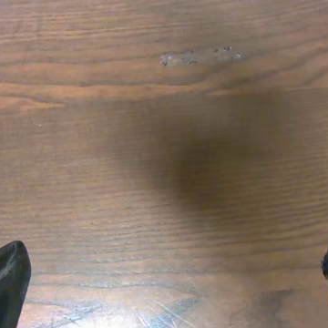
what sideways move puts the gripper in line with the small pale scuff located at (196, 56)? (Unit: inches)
right 1.0 in
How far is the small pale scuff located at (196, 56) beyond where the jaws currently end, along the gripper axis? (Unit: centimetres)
approx. 24.8 cm
